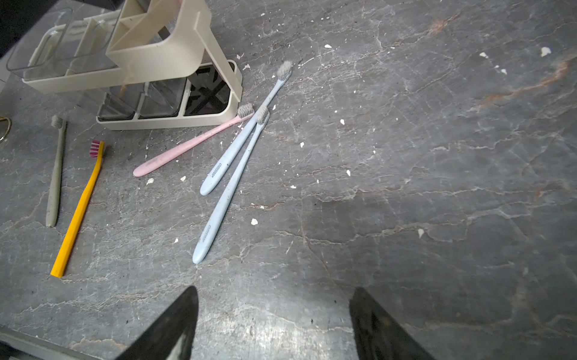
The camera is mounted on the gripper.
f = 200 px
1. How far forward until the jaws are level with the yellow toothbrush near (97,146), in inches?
~8.8in
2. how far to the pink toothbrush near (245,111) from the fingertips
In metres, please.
~0.205m
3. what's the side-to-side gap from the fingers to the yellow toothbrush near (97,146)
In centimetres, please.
left 27.1cm
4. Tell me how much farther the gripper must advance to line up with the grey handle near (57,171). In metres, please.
~0.223m
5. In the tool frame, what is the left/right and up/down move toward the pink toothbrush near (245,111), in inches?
left 1.7in, up 1.9in
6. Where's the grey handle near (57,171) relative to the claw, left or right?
left
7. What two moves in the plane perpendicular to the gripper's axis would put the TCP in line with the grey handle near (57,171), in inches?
left 13.7in, down 1.6in
